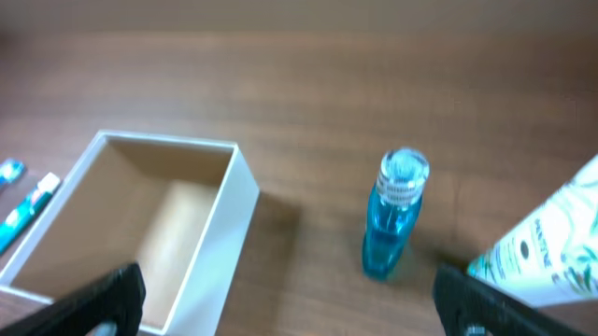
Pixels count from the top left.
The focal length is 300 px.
Prompt: Should a hand pushing the toothpaste tube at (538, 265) toward the gripper rest on its left side, camera's view?
Response: no

Prompt: Compared with the toothpaste tube, which side edge of the frame is the mouthwash bottle at (397, 190) closer to, left or right?
Response: left

Prompt: If the gripper must move away from the mouthwash bottle at (397, 190), should it shift right or left in this view?
Response: left

Prompt: Suppose a robot must pull the box at (152, 204), not push it, so it ends up further off-centre in the image. Which side of the box at (152, 204) should the gripper hold, left or right?
Response: left

